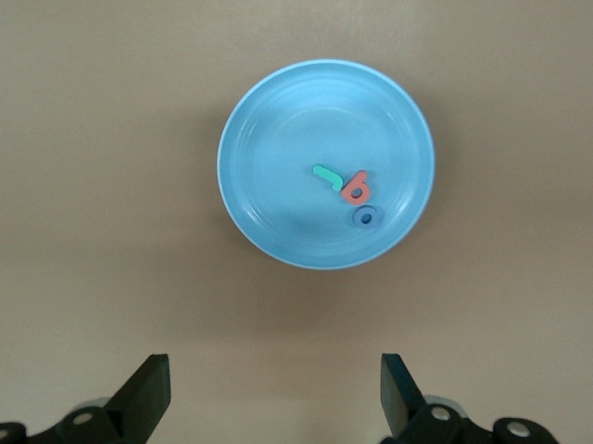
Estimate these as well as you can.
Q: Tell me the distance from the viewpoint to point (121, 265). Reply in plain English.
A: Close to 15.7 inches.
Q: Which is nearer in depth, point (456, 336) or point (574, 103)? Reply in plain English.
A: Going with point (574, 103).
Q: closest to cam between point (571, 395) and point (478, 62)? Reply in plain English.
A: That would be point (478, 62).
